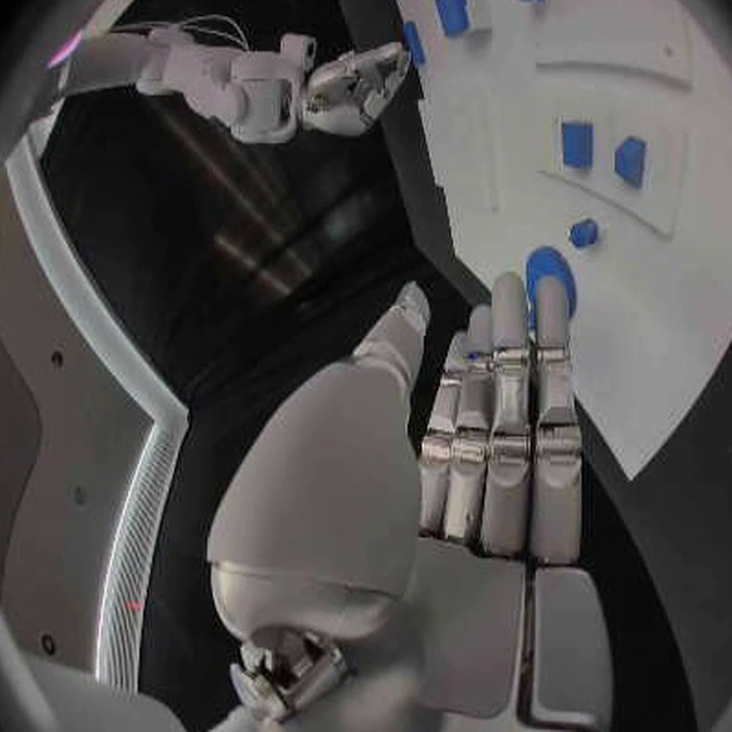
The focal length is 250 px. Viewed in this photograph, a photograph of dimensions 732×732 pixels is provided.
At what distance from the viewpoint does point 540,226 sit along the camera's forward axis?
17.6cm

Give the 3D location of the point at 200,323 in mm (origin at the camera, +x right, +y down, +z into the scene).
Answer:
(-898, -196, 1203)

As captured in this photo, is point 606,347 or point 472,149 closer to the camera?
point 606,347

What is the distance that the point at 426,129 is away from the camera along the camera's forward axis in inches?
11.34

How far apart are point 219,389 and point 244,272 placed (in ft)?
2.531

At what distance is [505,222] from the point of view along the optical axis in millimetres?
229

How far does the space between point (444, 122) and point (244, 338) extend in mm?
1355

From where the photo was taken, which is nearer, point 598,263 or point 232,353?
point 598,263

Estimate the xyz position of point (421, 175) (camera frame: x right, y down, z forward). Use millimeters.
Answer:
(99, -299, 429)

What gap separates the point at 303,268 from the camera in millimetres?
1141

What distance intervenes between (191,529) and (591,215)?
65.34 inches

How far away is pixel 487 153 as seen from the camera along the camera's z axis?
0.657 ft

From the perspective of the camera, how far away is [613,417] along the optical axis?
146 mm

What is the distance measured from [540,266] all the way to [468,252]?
197 millimetres

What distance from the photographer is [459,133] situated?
0.738 feet

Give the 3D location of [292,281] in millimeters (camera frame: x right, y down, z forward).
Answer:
(-358, -329, 1173)

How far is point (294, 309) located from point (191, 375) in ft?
2.687

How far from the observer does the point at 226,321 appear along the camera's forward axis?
1.237 meters

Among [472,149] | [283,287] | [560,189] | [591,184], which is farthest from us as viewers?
[283,287]

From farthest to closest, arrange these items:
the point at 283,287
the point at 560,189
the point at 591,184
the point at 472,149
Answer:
the point at 283,287, the point at 472,149, the point at 560,189, the point at 591,184

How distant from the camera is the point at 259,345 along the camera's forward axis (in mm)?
1403

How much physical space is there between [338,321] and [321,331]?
0.098 m

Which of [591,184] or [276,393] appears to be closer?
[591,184]
